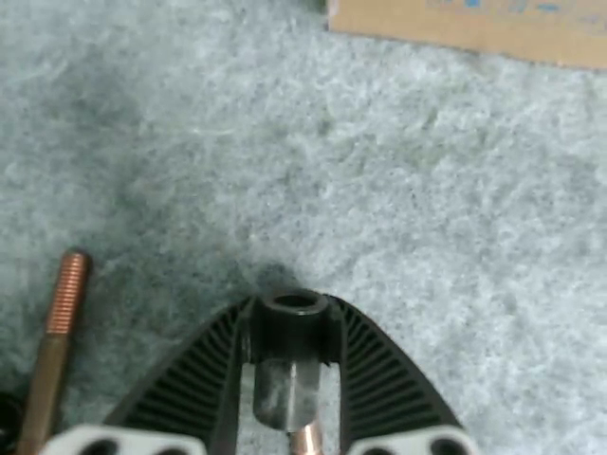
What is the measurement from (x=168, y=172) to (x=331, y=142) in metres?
0.059

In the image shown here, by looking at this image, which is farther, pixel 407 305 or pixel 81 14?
pixel 81 14

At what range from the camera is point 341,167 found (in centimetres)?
14.9

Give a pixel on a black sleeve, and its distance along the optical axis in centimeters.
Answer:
[285, 375], 11.3 centimeters

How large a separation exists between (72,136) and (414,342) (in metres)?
0.140

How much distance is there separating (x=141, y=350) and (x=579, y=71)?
180mm

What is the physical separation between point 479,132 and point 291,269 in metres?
0.081

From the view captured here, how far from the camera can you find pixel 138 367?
0.141 meters

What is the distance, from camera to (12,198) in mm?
152

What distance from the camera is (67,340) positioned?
13.7cm

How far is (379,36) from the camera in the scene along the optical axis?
154mm

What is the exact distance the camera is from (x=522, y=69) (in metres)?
0.154

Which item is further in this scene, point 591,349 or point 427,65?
point 427,65

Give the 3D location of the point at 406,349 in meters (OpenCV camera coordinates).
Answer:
(0.030, 0.039, 0.139)

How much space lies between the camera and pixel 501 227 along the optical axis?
14.3 centimetres

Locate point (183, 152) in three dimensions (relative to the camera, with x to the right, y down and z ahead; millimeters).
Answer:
(-47, -27, 152)

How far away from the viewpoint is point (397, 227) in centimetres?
14.4
